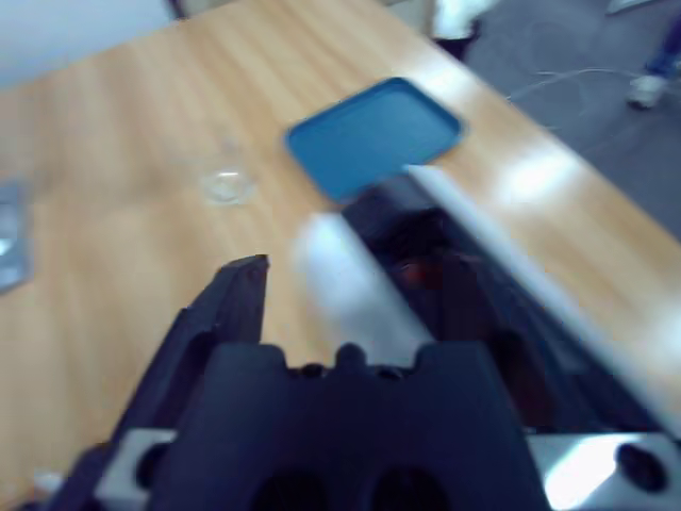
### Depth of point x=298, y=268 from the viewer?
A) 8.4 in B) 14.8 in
B

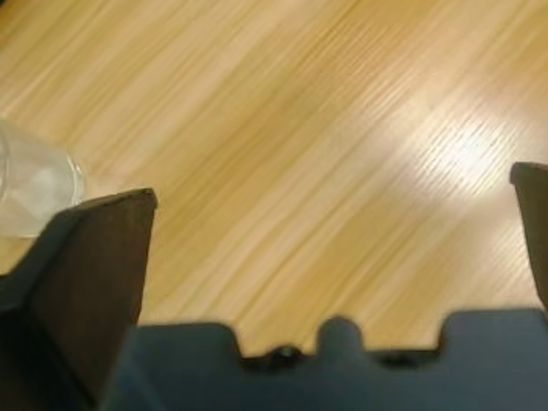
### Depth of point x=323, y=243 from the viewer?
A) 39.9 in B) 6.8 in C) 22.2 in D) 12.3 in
D

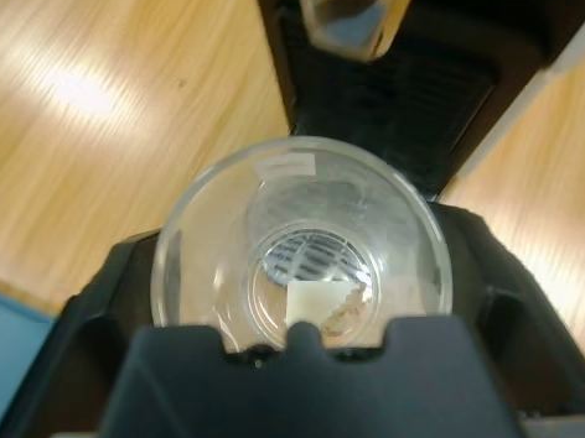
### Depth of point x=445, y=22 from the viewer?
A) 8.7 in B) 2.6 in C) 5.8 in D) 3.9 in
D

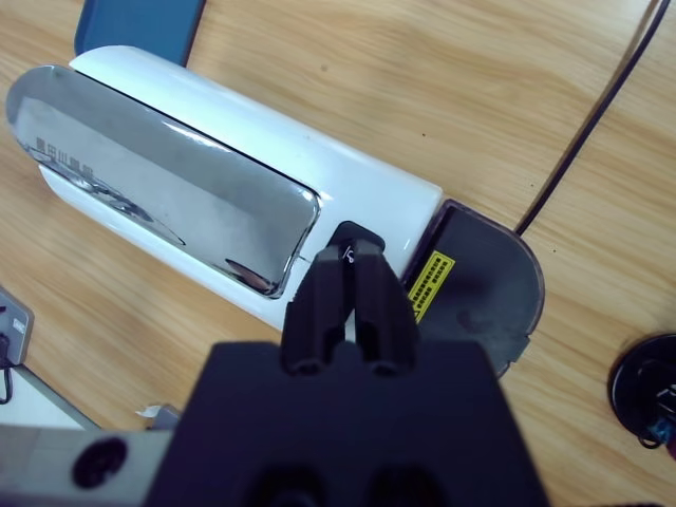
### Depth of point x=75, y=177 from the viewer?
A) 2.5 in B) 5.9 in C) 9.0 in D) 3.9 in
B

